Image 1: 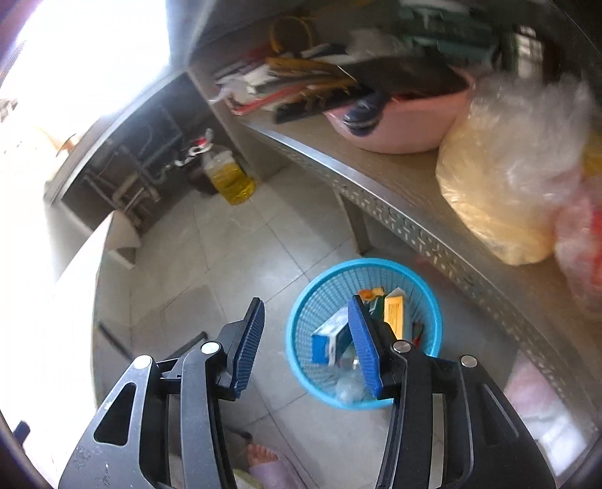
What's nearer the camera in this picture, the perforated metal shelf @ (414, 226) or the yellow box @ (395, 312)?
The perforated metal shelf is closer.
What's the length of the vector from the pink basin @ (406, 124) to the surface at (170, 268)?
Close to 109.9 cm.
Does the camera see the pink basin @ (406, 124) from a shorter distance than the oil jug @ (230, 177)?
Yes.
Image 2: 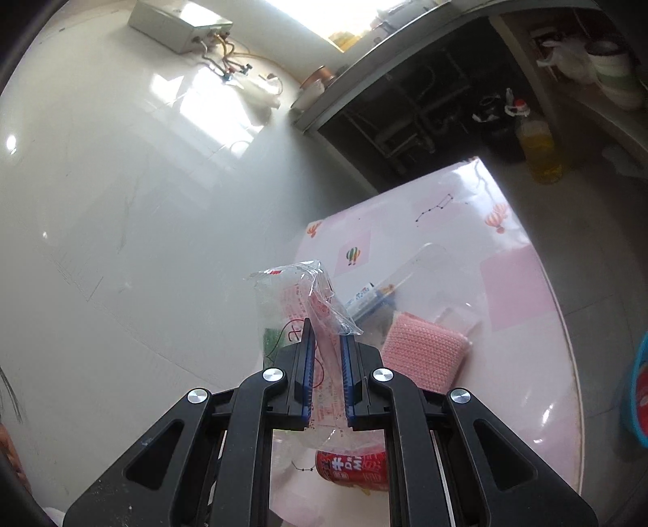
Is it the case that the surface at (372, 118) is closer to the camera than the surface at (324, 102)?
No.
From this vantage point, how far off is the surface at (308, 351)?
Roughly 9.1 cm from the viewpoint.
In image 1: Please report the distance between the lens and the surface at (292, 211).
Around 85.9 cm.
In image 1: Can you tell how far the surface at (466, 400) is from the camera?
Maybe 4.6 cm.
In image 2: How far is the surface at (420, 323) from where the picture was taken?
The surface at (420, 323) sits about 22.8 cm away.
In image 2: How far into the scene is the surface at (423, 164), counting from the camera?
Approximately 142.4 cm.
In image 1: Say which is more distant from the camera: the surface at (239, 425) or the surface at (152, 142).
the surface at (152, 142)
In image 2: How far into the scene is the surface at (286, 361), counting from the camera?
About 8.5 cm.
